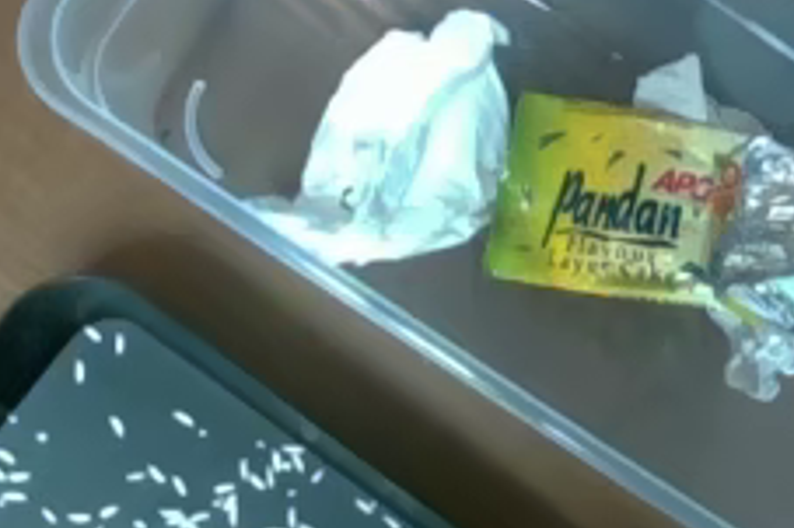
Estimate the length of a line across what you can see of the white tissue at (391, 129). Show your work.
Physical size ≈ 5.5 cm
Endpoints: (337, 90), (491, 200)
Size in pixels = sqrt((491 - 337)^2 + (200 - 90)^2) = 189 px
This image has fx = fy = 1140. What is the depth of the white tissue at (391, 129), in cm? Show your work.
Depth = focal length * physical size / size in pixels = 1140 * 5.5 / 189 = 33.2 cm
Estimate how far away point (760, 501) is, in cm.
37.5
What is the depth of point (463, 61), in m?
0.326
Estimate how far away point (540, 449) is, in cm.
36.5
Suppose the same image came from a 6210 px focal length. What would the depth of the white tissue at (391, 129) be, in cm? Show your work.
Depth = focal length * physical size / size in pixels = 6210 * 5.5 / 189 = 180.7 cm
